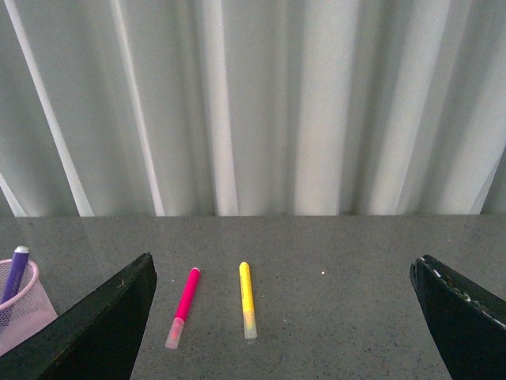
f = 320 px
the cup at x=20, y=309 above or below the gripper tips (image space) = below
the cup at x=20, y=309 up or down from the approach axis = down
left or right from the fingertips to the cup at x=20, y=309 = left
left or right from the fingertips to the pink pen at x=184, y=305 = left
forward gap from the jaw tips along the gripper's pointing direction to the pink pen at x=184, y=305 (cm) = 22
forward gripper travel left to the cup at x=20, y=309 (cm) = 16
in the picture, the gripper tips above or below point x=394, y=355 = above
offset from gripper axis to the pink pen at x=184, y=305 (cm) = left by 10; down by 28
